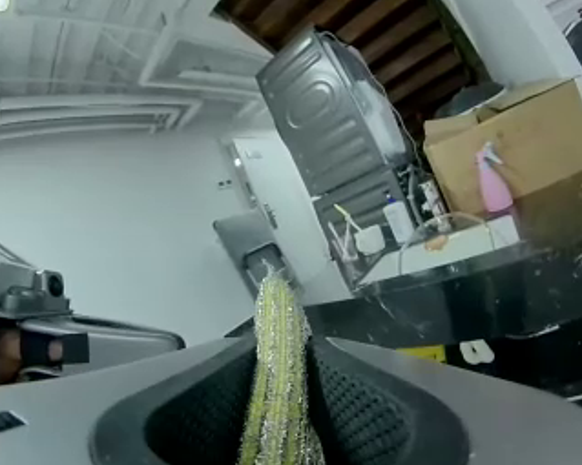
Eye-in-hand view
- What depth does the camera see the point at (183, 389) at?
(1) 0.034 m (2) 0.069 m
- (2) 0.069 m
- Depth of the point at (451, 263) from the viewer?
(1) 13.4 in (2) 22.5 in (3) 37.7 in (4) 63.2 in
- (2) 22.5 in
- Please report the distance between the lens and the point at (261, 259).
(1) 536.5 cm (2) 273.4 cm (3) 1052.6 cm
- (2) 273.4 cm
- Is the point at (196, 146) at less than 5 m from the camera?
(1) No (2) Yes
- (2) Yes
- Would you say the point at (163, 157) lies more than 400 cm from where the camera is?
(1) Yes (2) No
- (2) No
